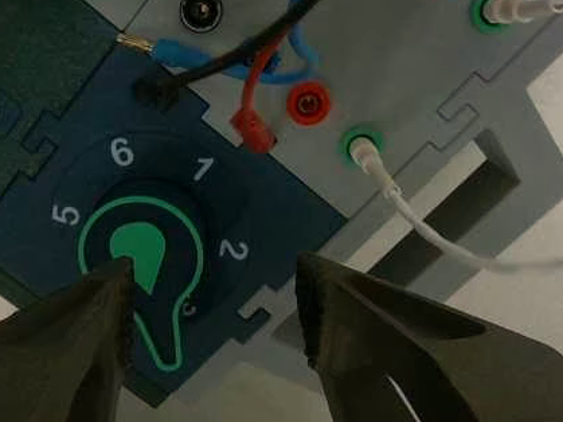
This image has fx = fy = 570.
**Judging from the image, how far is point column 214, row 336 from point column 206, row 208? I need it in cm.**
5.1 cm

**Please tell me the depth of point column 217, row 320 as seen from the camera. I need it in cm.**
21.5 cm

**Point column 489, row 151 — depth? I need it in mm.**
207 mm

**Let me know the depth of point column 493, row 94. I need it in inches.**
7.4 in

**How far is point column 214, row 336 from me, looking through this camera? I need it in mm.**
217 mm

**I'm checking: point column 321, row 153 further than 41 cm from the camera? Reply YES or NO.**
NO

